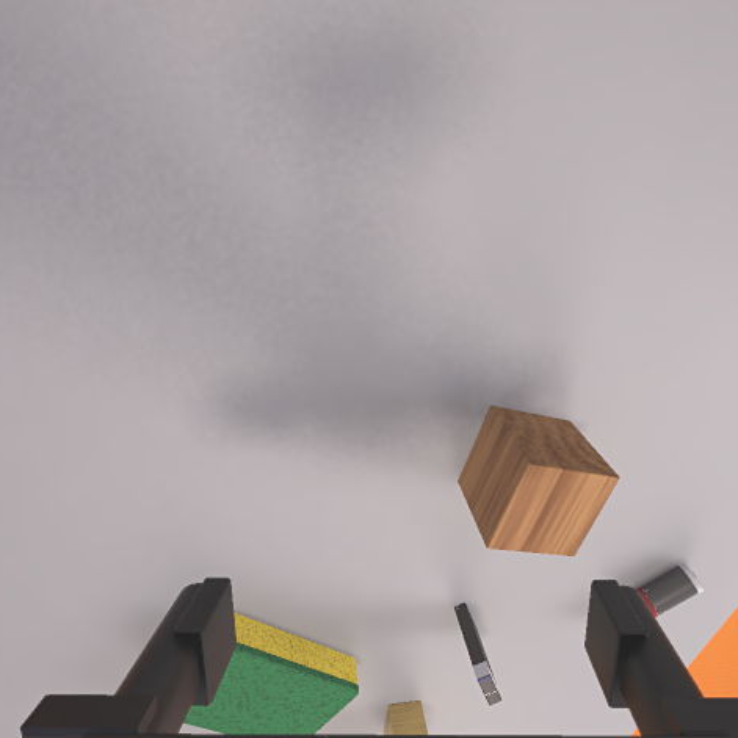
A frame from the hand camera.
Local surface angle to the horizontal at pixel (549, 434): 90 degrees
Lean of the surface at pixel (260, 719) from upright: 90 degrees
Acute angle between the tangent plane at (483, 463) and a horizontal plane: 90 degrees
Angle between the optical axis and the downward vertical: 28 degrees
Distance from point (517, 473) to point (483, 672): 146 millimetres
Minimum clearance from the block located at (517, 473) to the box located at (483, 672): 96 millimetres
